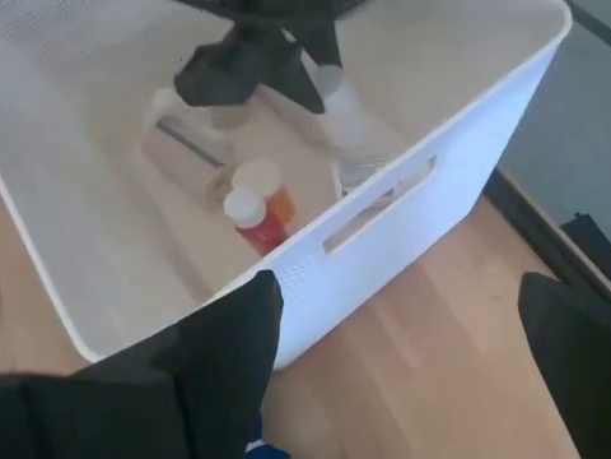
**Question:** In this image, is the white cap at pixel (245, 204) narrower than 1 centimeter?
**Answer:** no

